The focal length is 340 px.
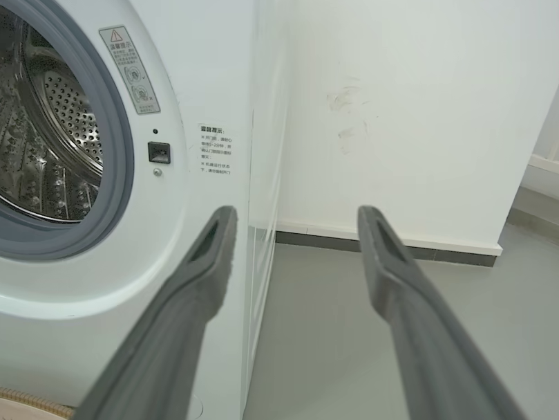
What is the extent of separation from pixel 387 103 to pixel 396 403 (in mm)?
686

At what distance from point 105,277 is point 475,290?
0.924 metres

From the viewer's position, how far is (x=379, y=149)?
36.58 inches

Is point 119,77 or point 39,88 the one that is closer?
point 119,77

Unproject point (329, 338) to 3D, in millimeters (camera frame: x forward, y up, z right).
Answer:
(777, -288, 114)

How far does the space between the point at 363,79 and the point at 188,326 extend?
887 mm

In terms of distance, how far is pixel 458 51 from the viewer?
79.5 centimetres

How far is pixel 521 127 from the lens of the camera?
2.806 feet

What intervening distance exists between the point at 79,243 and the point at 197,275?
41.4cm

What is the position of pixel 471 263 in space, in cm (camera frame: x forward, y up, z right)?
(104.2, -16.7, 59.9)

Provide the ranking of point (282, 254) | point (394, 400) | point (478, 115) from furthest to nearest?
point (282, 254)
point (478, 115)
point (394, 400)

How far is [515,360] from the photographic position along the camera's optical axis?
2.409 feet

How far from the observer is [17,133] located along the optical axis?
2.224 ft

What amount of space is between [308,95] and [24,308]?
74.0 cm

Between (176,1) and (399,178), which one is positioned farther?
(399,178)

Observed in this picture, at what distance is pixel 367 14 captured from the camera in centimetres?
78.4

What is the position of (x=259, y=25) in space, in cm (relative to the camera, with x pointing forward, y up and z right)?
(29.0, 16.1, -1.8)

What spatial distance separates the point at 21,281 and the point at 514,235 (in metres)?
1.439

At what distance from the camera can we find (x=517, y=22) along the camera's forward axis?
75.0cm

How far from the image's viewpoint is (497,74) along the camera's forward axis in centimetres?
80.6

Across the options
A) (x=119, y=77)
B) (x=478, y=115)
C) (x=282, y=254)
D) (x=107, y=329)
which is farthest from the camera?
(x=282, y=254)

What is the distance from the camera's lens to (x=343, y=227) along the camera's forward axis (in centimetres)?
105.2

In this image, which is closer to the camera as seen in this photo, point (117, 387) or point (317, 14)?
point (117, 387)
